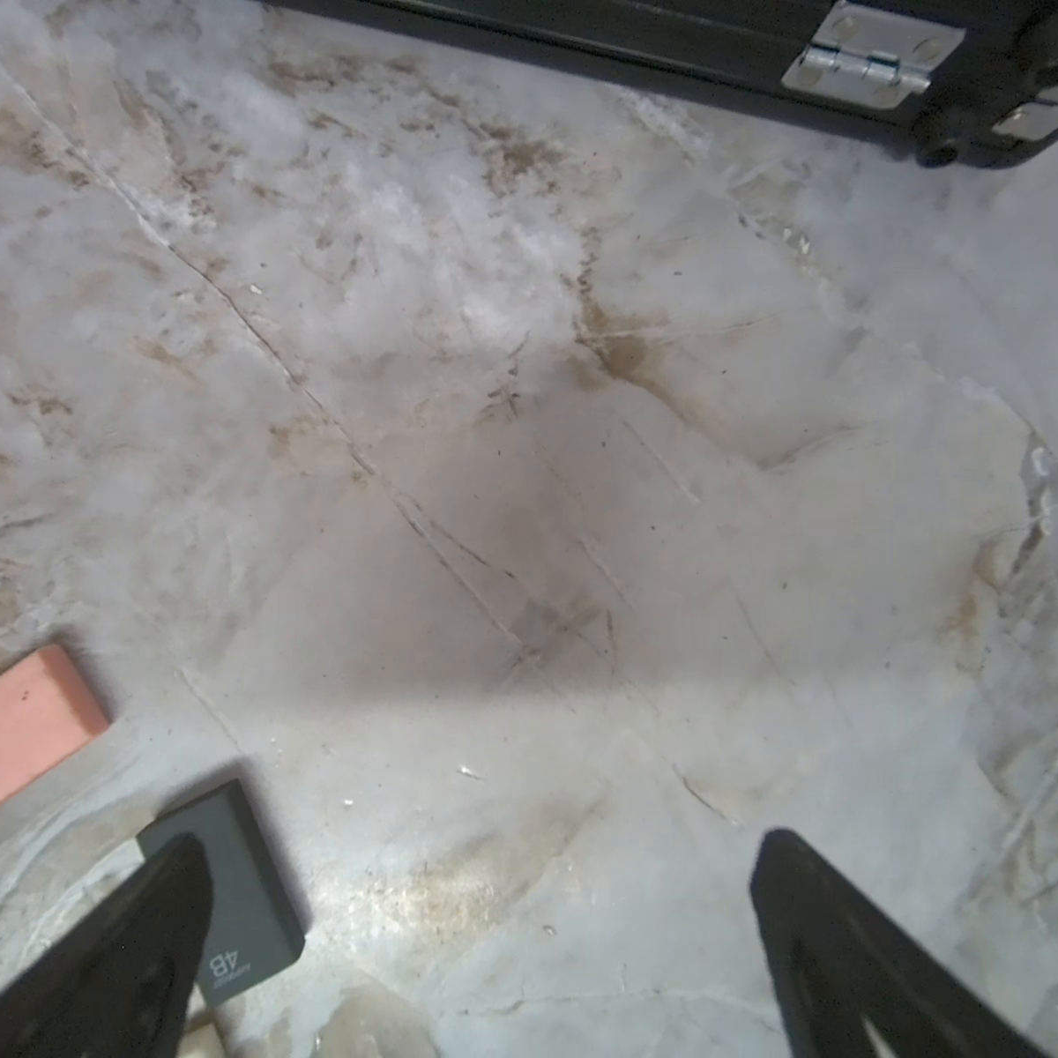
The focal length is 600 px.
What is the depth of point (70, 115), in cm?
16.2
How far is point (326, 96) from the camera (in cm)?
16.8
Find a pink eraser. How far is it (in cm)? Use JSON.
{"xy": [31, 718], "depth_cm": 14.6}
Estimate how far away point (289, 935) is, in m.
0.15
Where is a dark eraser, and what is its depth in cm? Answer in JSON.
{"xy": [254, 942], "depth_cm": 14.7}
